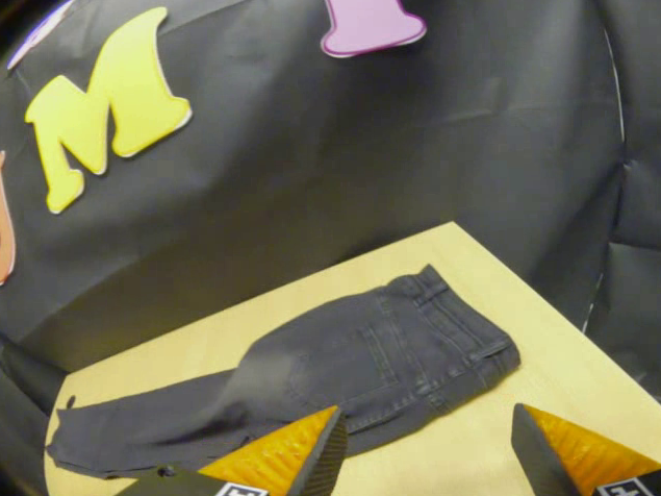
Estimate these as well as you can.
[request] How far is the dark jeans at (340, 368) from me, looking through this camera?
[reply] The camera is 299 millimetres from the dark jeans at (340, 368).
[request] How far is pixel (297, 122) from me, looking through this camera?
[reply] The camera is 463 millimetres from pixel (297, 122).
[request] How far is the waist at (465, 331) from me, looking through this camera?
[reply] The camera is 280 millimetres from the waist at (465, 331).
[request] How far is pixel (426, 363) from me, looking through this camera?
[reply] The camera is 263 millimetres from pixel (426, 363).
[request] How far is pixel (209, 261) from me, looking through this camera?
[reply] The camera is 538 millimetres from pixel (209, 261).
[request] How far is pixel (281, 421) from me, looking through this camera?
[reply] The camera is 264 millimetres from pixel (281, 421).
